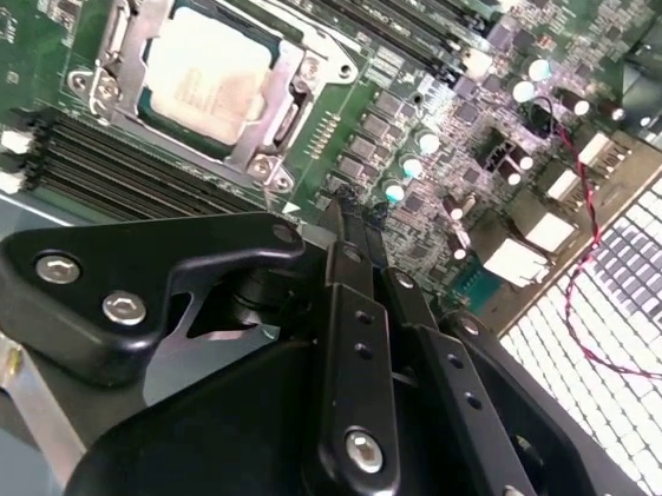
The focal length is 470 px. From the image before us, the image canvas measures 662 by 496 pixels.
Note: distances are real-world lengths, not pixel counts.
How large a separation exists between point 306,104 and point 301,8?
0.115ft

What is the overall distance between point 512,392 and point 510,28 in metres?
0.13

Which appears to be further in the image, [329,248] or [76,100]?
[76,100]

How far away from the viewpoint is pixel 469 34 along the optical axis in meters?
0.17

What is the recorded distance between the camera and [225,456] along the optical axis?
0.197 feet

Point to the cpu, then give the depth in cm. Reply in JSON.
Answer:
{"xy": [204, 72], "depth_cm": 18.1}

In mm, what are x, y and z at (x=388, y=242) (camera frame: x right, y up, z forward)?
(28, 3, 231)

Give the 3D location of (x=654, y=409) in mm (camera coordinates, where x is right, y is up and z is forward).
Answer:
(97, -49, 142)

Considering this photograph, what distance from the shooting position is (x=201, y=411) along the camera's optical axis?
2.53 inches

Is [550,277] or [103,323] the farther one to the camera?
[550,277]

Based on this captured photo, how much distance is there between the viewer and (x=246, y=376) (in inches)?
2.92

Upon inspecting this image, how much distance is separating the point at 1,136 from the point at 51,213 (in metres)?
0.04

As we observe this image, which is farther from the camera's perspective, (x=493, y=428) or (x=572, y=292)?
(x=572, y=292)

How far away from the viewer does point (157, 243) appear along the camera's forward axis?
0.09 meters

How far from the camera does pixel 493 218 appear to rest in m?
0.22

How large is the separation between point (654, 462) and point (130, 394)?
0.477ft

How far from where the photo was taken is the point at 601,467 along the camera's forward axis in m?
0.09

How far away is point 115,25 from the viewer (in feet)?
0.57
